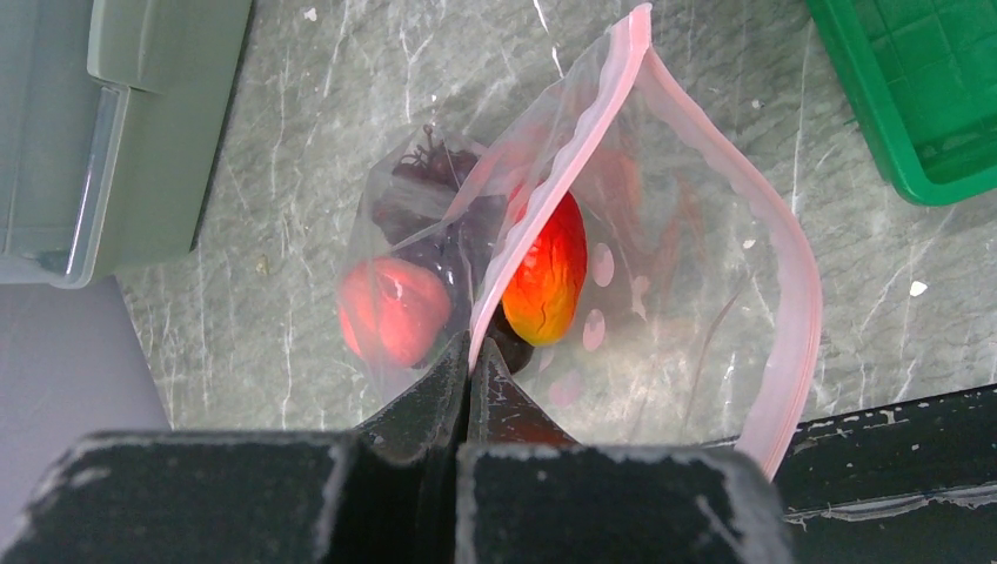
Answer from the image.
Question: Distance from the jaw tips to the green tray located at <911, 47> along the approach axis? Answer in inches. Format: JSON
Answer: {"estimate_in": 9.2}

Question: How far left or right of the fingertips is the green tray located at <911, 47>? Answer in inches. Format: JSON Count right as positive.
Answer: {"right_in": 10.3}

